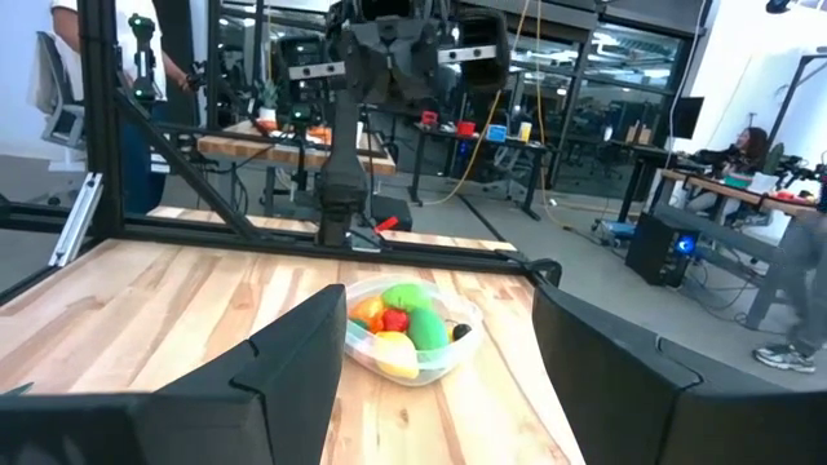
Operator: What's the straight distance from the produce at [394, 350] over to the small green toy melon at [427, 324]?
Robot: 0.056 meters.
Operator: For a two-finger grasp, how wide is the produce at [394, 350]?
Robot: 0.043 meters.
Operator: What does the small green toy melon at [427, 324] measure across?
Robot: 0.043 meters.
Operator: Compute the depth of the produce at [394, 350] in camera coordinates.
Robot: 0.436 meters.
